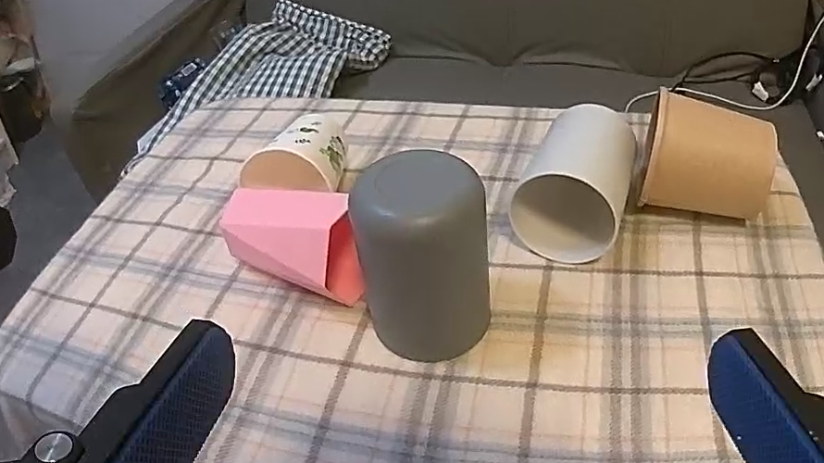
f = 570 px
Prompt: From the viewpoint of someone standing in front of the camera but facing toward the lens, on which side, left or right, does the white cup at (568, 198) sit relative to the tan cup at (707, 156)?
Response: right

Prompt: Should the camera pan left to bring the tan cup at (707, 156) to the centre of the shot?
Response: no

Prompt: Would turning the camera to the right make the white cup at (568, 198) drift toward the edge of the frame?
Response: no

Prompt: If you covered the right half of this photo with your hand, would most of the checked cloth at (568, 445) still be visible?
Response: no

